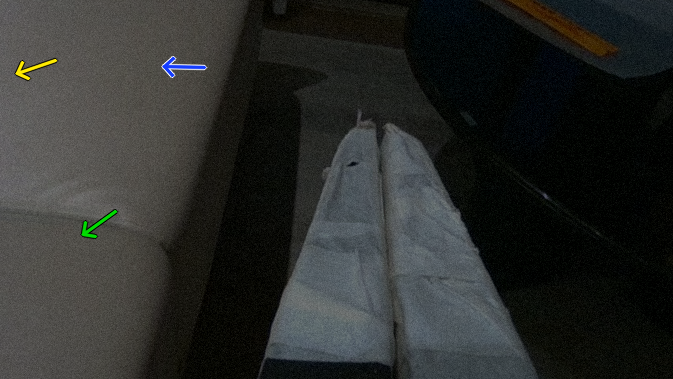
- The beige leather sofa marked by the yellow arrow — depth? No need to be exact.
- 53 cm
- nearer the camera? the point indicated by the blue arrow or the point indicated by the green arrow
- the point indicated by the green arrow
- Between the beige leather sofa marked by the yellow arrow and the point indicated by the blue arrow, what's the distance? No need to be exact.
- 15 cm
